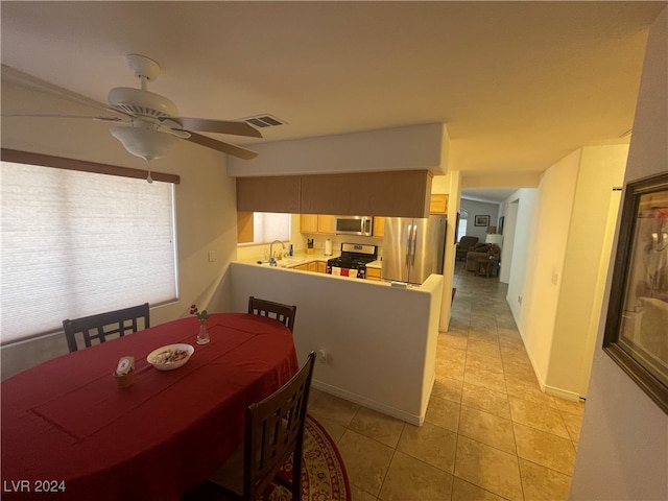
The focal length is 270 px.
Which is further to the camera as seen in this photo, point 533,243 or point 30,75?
point 533,243

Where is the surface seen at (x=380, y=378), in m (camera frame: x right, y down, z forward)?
(0.41, 1.13, 2.41)

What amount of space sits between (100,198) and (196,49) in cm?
154

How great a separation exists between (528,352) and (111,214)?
4801 millimetres

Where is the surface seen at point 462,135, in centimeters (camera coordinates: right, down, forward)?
(112, -100, 236)

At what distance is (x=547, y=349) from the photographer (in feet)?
9.27

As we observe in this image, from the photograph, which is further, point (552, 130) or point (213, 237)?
point (213, 237)

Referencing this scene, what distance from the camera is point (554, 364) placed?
2.73m

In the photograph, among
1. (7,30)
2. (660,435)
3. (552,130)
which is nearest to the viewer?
(660,435)

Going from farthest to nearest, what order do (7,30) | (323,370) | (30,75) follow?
(323,370) > (30,75) > (7,30)

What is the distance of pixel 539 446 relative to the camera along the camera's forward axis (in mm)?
2102

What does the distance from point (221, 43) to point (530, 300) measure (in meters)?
4.40

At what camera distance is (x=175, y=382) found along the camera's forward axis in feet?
4.53

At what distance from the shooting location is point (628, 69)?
4.26 feet

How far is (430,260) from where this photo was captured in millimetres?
3783

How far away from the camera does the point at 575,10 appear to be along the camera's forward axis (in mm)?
959

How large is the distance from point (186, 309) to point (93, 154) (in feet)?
5.09

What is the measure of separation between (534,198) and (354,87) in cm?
403

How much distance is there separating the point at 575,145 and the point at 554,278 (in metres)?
1.30

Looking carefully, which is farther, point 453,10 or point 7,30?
point 7,30

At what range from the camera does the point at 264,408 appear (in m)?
1.08

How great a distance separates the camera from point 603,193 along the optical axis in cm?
242

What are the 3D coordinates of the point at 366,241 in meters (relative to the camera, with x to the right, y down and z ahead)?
(0.56, -0.15, 4.63)
